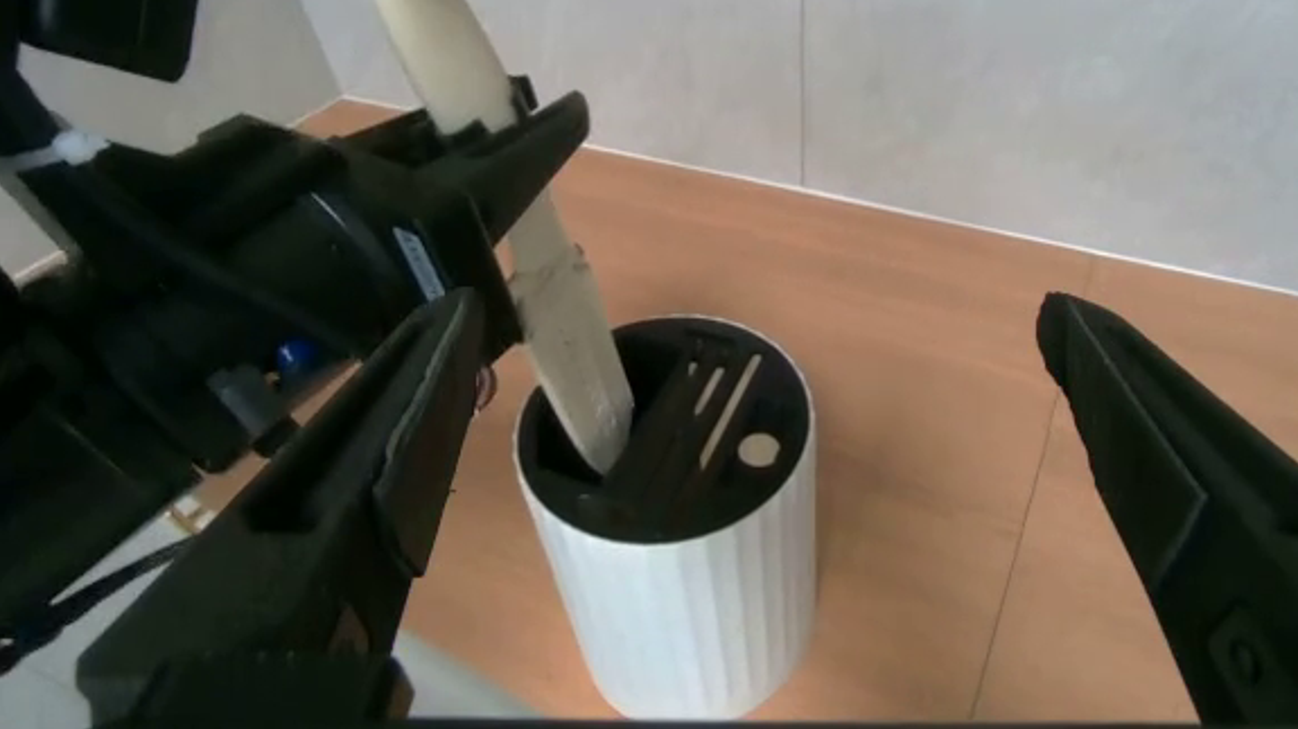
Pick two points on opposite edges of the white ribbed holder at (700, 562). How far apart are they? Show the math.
Actual span ≈ 13.6 cm
Edge pixels: (562, 597), (814, 535)
Span in pixels = √((814 − 562)² + (597 − 535)²) = 260 px
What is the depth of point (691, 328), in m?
0.412
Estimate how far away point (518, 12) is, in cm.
84.3
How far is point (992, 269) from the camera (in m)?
0.706
